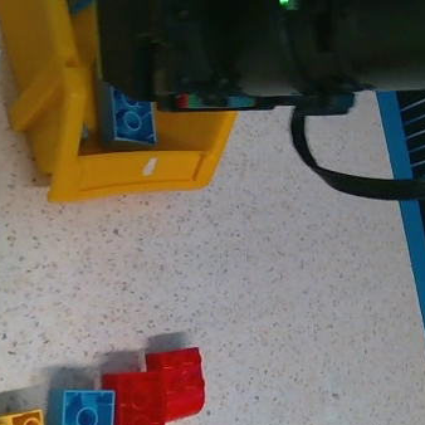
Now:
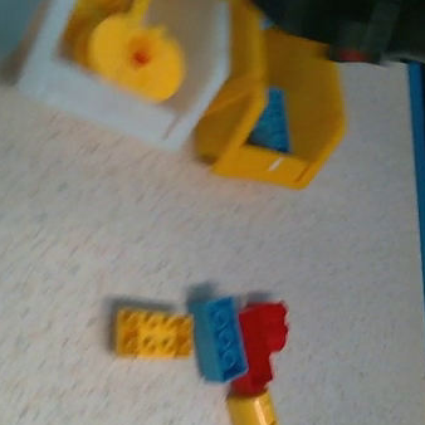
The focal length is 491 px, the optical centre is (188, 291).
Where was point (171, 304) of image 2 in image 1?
[19, 392]
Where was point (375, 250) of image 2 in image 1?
[337, 234]
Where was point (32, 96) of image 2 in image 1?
out of view
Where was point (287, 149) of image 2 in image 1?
[173, 138]
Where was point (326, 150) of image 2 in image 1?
[218, 132]
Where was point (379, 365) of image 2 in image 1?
[360, 376]
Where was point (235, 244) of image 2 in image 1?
[118, 281]
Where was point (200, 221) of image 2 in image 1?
[54, 265]
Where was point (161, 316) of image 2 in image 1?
out of view
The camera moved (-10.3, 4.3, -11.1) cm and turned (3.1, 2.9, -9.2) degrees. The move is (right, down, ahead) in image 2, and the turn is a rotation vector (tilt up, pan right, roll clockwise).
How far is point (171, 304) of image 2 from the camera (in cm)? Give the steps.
Match in image 1: (19, 392)
Lens distortion: small
With the camera's turn undone = (19, 392) rotated by (-3.1, -2.9, 9.2) degrees = (-28, 391)
Shift in x = -28 - 171 = -199 px
Pixels from centre = -28 - 188 = -216 px
Depth = (focal length * move right - pixels from centre * move ahead) / shift = (491 * (-10.3) - (-216) * (-11.1)) / (-199) = (-5057.3 - 2397.6) / (-199) = -7454.9 / (-199) = 37.5 cm
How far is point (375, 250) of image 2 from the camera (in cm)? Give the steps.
Match in image 1: (337, 234)
Lens distortion: small
With the camera's turn undone = (337, 234) rotated by (-3.1, -2.9, 9.2) degrees = (315, 283)
Shift in x = 315 - 375 = -60 px
Pixels from centre = 315 - 188 = 127 px
Depth = (focal length * move right - pixels from centre * move ahead) / shift = (491 * (-10.3) - 127 * (-11.1)) / (-60) = (-5057.3 - (-1409.7)) / (-60) = -3647.6 / (-60) = 60.8 cm
